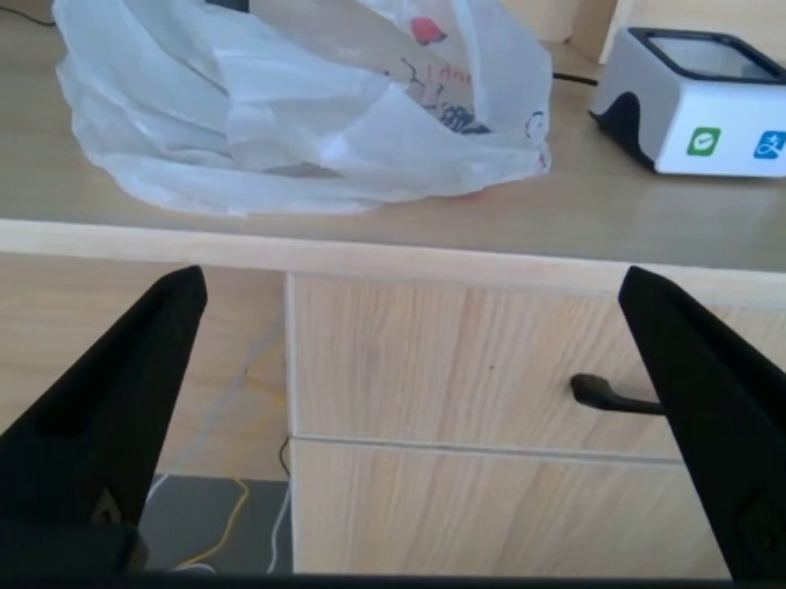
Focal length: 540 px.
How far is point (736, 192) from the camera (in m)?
0.328
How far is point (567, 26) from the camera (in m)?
0.628
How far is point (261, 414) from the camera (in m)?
1.030
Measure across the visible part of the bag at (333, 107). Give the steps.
True size ≈ 27.2 cm
Endpoints: (71, 107), (549, 107)
Size in pixels = 549 - 71 = 478 px
